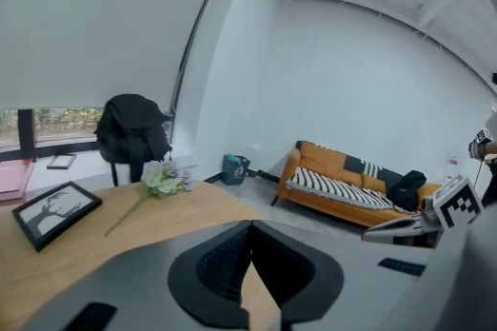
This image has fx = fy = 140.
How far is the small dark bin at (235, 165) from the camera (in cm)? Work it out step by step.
Actual span: about 25.3 cm
Edges: (222, 168), (246, 172)
Apparent span = sqrt((246 - 222)^2 + (172 - 168)^2) = 24 px
Depth = focal length * actual span / apparent span = 140 * 25.3 / 24 = 147.6 cm
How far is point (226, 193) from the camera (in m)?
0.500
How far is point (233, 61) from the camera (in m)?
1.067
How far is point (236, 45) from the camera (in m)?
1.014
